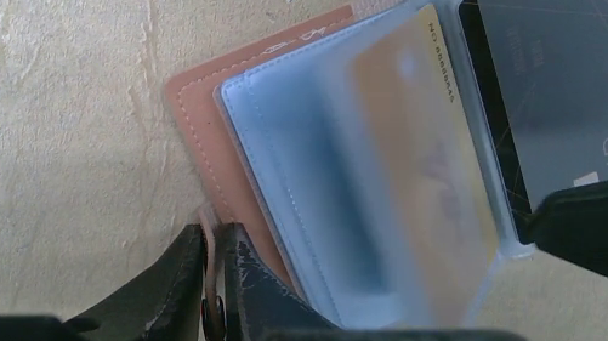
Query: Reading the image from its left edge, does the dark card at pixel (555, 66) come later than the gold card at pixel (416, 155)?
Result: Yes.
Query: If I put my fingers on the left side of the dark card at pixel (555, 66), from the camera's view, are they between the dark card at pixel (555, 66) and the gold card at pixel (416, 155)?
Result: Yes.
Query: Was the camera aimed too far right to have the card holder at pixel (200, 128) centred?
Result: Yes.
Query: Starting a slow upward pan at the bottom of the picture, which would a viewer see before the other: the gold card at pixel (416, 155) or the dark card at pixel (555, 66)?
Result: The gold card.
Query: Nudging the card holder at pixel (200, 128) so it sits further from the image's vertical centre line means moving it which way, left or right?
Result: Left.
Query: Moving your eyes upward from the bottom of the picture, which do you hit first: the gold card at pixel (416, 155) or the dark card at pixel (555, 66)?
Result: The gold card.
